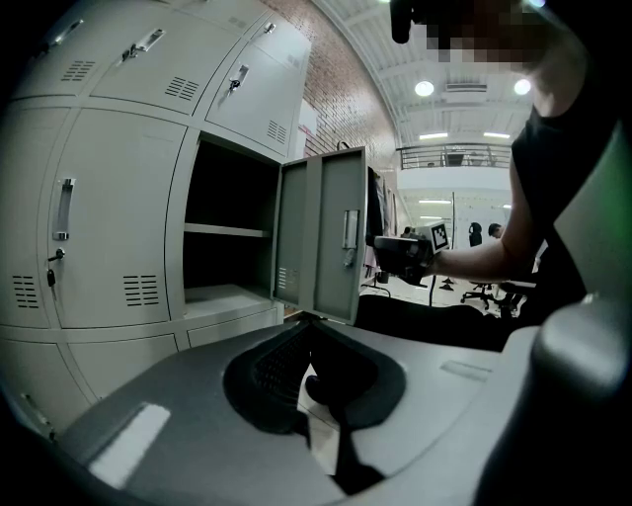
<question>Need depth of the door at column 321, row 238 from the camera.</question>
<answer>367 mm</answer>
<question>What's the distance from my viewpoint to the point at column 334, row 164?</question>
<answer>344 mm</answer>
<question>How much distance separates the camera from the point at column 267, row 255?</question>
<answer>496 mm</answer>
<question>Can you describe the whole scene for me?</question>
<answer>A row of pale grey metal lockers stands along the left, and one of them is open with a shelf inside. A person in a dark sleeveless top is on the right, holding a dark device with a black-and-white square marker on it. Behind them is a bright, high-ceilinged room with a railing on an upper level.</answer>
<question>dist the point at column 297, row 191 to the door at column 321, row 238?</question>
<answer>156 mm</answer>
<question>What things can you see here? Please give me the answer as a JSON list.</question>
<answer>["lockers", "keys", "person", "brick wall", "ceiling lights", "railing", "office chair"]</answer>
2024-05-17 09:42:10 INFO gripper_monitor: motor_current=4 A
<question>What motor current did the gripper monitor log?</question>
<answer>The gripper monitor logged a motor current of 4 A.</answer>
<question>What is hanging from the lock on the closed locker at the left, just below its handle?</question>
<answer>A key or small set of keys.</answer>
